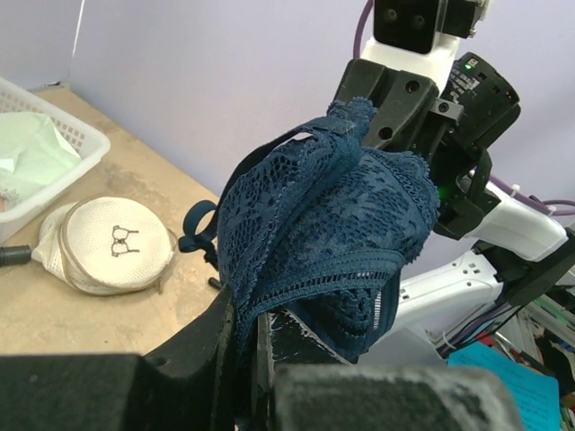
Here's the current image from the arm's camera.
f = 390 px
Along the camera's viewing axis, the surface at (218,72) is 756 mm out.
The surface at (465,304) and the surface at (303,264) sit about 483 mm from each other.
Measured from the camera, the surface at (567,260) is 483 mm away.
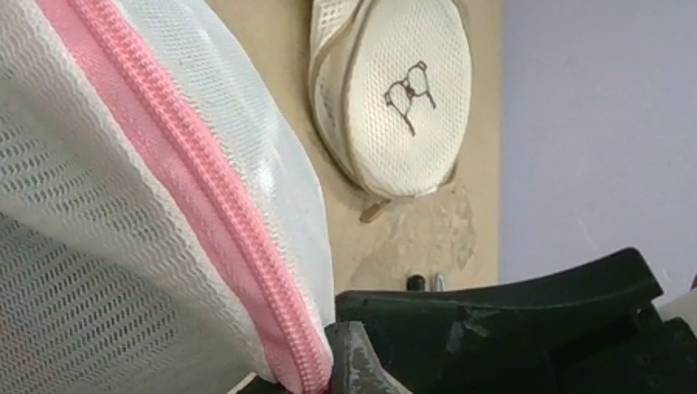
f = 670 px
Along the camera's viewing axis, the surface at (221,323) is 103 mm out.
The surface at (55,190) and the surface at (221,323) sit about 32 mm from each other.
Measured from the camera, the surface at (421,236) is 566 mm away.
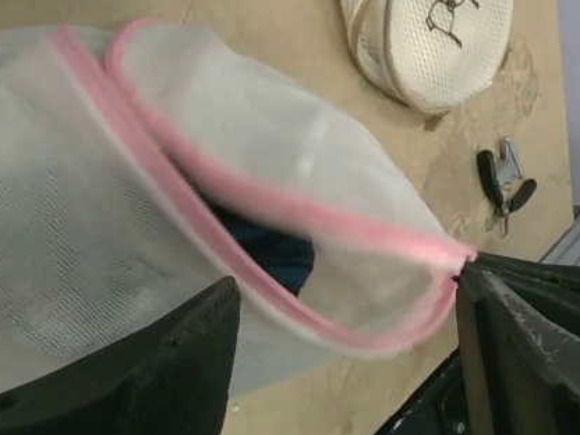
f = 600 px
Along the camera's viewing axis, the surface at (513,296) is 124 mm out.
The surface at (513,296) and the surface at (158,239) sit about 107 mm from each other.
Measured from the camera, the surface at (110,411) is 80 mm away.
